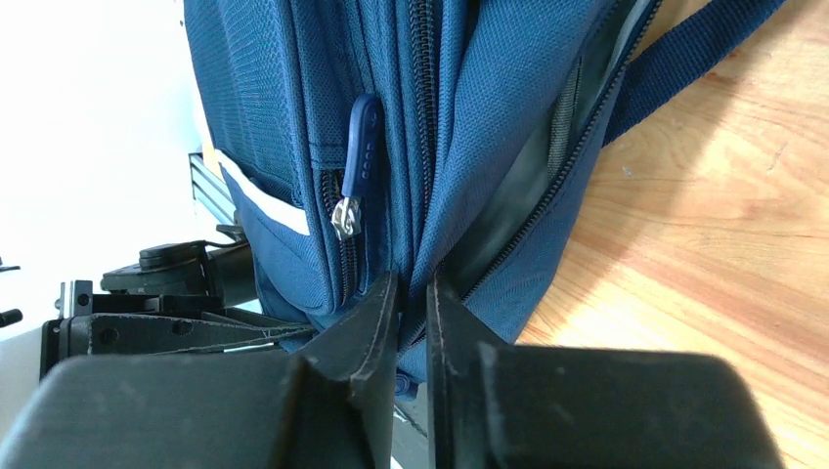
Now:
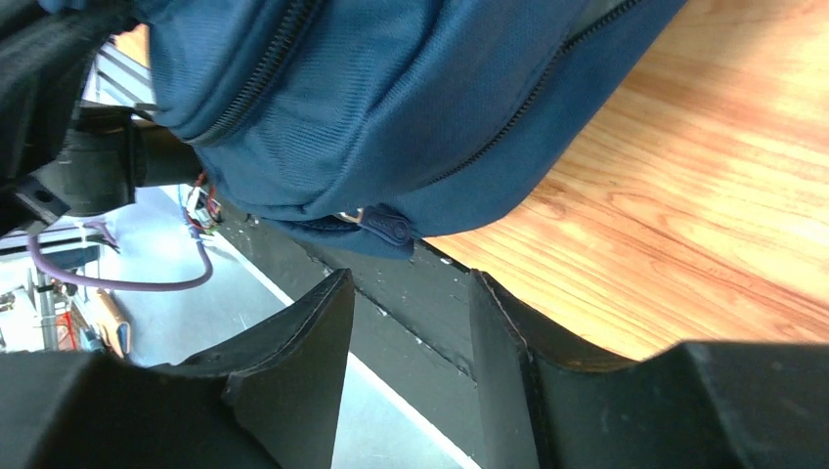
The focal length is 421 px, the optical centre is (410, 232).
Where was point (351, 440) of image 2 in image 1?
out of view
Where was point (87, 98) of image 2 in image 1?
[185, 206]
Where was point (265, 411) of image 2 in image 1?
on the gripper
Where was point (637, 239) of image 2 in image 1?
hidden
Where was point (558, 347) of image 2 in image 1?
on the gripper
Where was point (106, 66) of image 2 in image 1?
[196, 180]
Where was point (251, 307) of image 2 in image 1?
hidden
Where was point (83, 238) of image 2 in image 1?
hidden
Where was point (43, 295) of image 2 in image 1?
hidden
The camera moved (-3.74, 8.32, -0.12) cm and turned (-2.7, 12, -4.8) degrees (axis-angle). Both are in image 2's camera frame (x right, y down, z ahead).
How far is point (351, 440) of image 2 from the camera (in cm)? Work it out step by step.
Same point in image 1: out of view, so can't triangulate
Depth ≈ 35.5 cm
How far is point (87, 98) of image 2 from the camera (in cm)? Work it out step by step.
Same point in image 1: (185, 206)
Lens distortion: small
Corrected for the turn = (185, 206) rotated by (2.7, -12, 4.8) degrees = (58, 155)
Parallax in y = 155 - 98 = 57 px
Pixels from centre = 155 - 232 = -77 px
Depth = (focal length × move down - pixels from centre × move ahead) / parallax = (421 × 8.32 - (-77) × (-0.12)) / 57 = (3502.72 - 9.24) / 57 = 3493.48 / 57 = 61.3 cm
